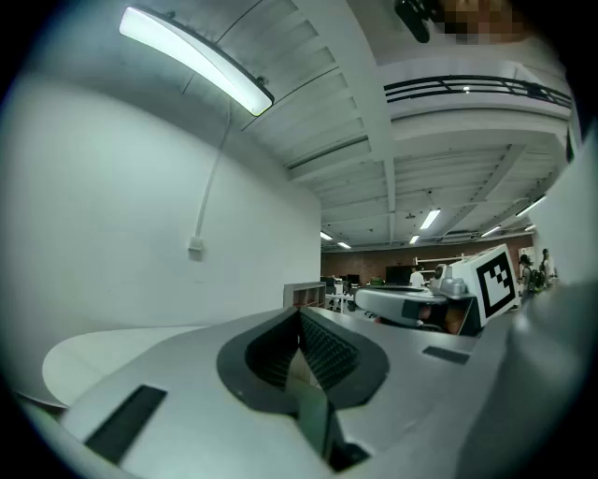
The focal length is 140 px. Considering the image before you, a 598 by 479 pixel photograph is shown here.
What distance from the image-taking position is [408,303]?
12.1 cm

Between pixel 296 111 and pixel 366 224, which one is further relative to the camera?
pixel 366 224

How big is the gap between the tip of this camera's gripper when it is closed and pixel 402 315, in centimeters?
11.0

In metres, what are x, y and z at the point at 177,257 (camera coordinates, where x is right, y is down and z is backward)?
(-0.782, 0.117, -0.742)

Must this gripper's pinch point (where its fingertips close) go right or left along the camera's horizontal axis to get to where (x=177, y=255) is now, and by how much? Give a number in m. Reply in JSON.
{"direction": "left", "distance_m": 0.790}

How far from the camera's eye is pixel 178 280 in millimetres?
734

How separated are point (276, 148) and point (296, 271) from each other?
60.74 inches

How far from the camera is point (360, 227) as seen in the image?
3913 mm

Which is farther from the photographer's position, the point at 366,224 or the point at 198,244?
the point at 366,224

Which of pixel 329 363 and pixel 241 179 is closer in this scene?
pixel 329 363

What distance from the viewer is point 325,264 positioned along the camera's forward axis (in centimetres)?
507.4

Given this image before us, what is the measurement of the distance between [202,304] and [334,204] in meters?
2.762

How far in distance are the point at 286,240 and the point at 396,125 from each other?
169.2cm

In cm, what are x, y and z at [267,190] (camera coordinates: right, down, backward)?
(-33.5, -53.9, -147.2)

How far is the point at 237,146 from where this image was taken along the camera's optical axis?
1.169 meters

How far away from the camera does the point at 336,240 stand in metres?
4.186

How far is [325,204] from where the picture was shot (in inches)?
113.06

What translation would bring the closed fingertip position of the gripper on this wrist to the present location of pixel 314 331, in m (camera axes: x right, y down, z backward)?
(0.002, 0.007, 0.028)

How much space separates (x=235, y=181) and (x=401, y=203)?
117.76 inches

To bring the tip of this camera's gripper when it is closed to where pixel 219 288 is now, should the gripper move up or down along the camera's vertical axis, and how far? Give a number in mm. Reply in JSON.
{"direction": "down", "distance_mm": 319}

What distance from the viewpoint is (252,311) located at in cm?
117.5

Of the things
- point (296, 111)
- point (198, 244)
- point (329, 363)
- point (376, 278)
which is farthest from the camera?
point (376, 278)

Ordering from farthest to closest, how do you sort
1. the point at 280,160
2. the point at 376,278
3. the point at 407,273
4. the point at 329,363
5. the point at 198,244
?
the point at 407,273 → the point at 376,278 → the point at 280,160 → the point at 198,244 → the point at 329,363

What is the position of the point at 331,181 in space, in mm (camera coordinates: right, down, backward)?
(516, -923, -2090)

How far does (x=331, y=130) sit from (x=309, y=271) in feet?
5.918

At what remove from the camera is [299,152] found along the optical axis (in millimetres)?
1535

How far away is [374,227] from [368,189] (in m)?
2.016
